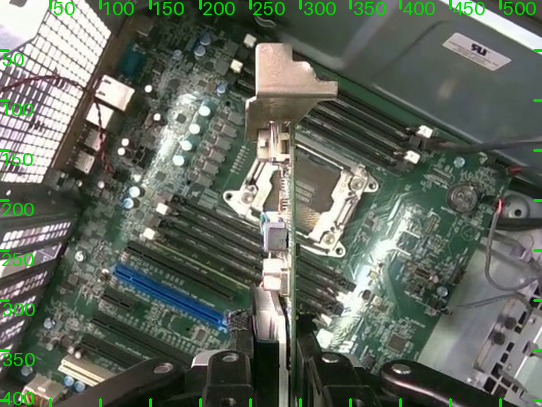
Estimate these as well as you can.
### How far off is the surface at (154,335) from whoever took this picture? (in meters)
0.307 m

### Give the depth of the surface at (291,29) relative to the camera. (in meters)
0.288 m

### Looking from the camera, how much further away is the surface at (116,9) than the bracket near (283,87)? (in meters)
0.125 m

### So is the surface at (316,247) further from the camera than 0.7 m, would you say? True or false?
false

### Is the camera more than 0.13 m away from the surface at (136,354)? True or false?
true

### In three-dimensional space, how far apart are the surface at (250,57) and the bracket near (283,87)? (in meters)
0.194 m

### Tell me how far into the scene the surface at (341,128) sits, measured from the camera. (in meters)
0.310 m

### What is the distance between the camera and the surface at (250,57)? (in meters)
0.297 m

